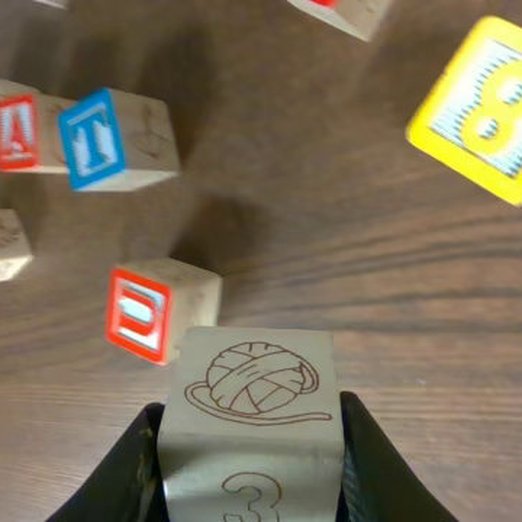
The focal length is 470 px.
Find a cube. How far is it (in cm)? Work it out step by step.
Pixel: (116, 129)
Edge pixels: (64, 150), (172, 128)
Size in pixels = √((172 − 64)² + (150 − 128)²) = 110 px
Real size ≈ 4.2 cm
Distance from the camera = focal length × real size ÷ size in pixels = 470 × 4.2 ÷ 110 = 17.9 cm
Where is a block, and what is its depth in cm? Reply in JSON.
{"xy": [519, 96], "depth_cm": 9.9}
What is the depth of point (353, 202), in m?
0.154
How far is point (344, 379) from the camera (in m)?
0.162
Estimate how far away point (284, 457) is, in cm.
7.5
